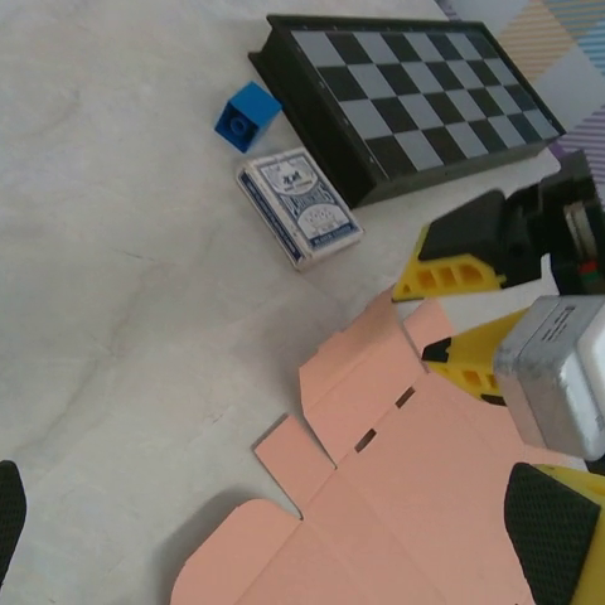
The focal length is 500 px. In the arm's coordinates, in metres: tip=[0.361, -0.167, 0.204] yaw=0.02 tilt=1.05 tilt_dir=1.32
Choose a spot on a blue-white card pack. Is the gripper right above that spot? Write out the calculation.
Blue-white card pack: pixel (298, 204)
Spot straight below the gripper: (103, 555)
Error right in the picture: about 0.103 m
Error up in the picture: about 0.236 m
Picture right, in the arm's axes = (cos(yaw), sin(yaw)) = (cos(0.02), sin(0.02)) = (1.000, 0.020)
Picture up, in the arm's axes = (-sin(yaw), cos(yaw)) = (-0.020, 1.000)
Move = error right * picture right + error up * picture up = 0.103 * (1.000, 0.020) + 0.236 * (-0.020, 1.000) = (0.098, 0.238) m
New position = tip + move = (0.361, -0.167) + (0.098, 0.238) = (0.459, 0.071) m
Length of the move = sqrt(0.098^2 + 0.238^2) = 0.257 m
Lined up (within 0.02 m)? 0.257 >= 0.02, so no
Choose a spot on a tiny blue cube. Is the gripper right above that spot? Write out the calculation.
Tiny blue cube: pixel (246, 115)
Spot straight below the gripper: (103, 555)
Error right in the picture: about 0.054 m
Error up in the picture: about 0.295 m
Picture right, in the arm's axes = (cos(yaw), sin(yaw)) = (cos(0.02), sin(0.02)) = (1.000, 0.020)
Picture up, in the arm's axes = (-sin(yaw), cos(yaw)) = (-0.020, 1.000)
Move = error right * picture right + error up * picture up = 0.054 * (1.000, 0.020) + 0.295 * (-0.020, 1.000) = (0.048, 0.296) m
New position = tip + move = (0.361, -0.167) + (0.048, 0.296) = (0.409, 0.129) m
Length of the move = sqrt(0.048^2 + 0.296^2) = 0.300 m
Lined up (within 0.02 m)? 0.300 >= 0.02, so no
